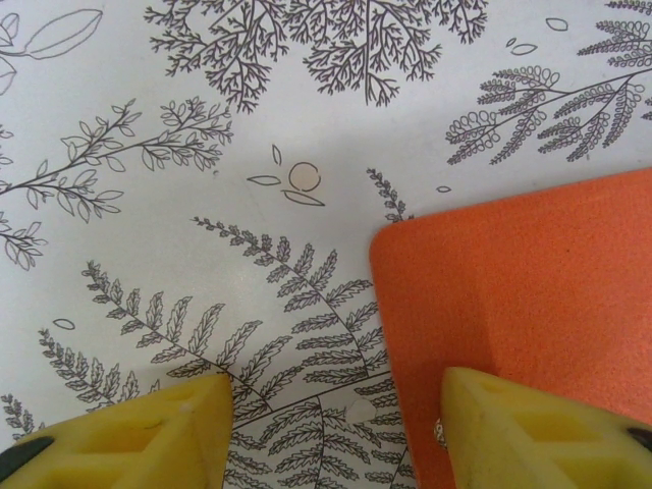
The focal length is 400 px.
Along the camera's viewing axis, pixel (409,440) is 0.095 m out.
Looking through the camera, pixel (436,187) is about 0.096 m away.
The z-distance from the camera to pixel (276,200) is 0.096 m.
